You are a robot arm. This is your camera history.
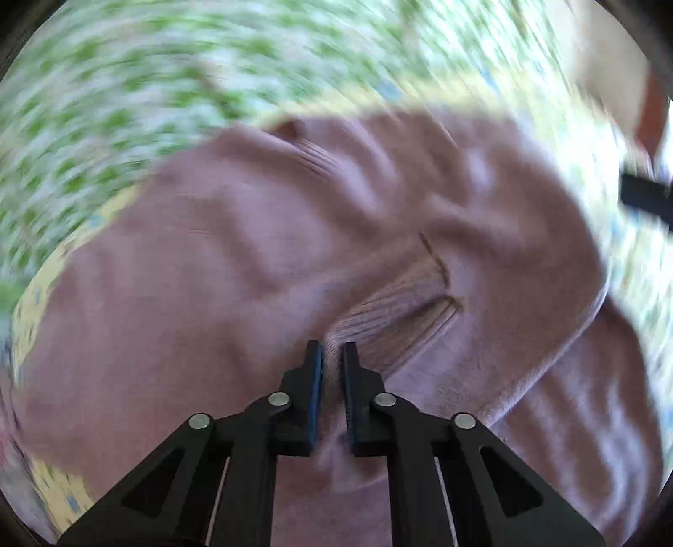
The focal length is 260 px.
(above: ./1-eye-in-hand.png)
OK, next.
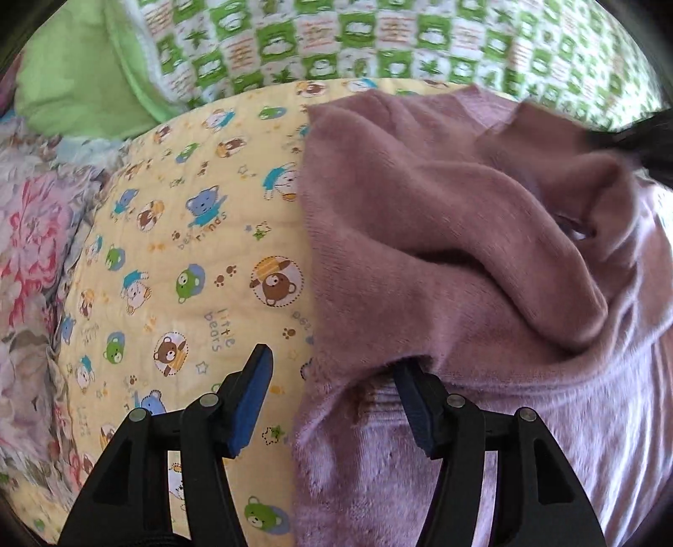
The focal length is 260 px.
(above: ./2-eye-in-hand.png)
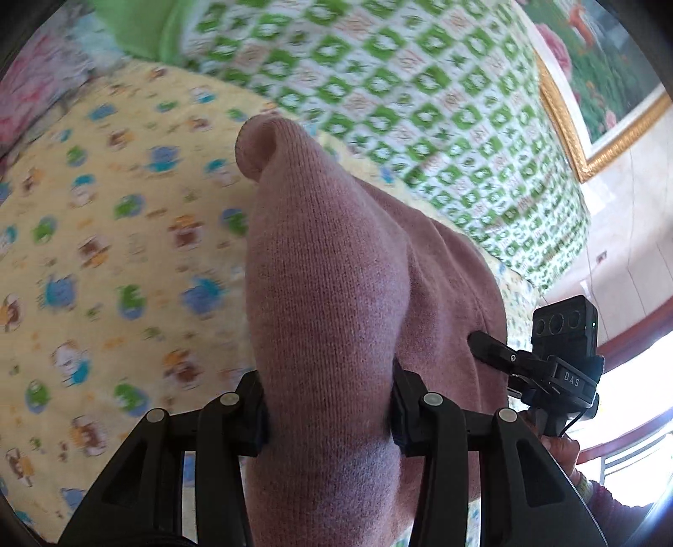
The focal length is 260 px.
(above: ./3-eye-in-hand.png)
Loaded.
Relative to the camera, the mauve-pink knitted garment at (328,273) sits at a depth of 3 inches.
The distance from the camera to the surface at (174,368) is 6 inches.
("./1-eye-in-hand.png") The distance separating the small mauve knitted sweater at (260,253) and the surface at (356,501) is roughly 6 inches.
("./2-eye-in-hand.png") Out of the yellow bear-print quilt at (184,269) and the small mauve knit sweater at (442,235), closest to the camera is the small mauve knit sweater.
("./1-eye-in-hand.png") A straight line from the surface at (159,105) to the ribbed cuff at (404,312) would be 12 inches long.
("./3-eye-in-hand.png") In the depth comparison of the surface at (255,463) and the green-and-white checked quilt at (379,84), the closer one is the surface at (255,463).
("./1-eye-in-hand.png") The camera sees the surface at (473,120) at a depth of 7 inches.
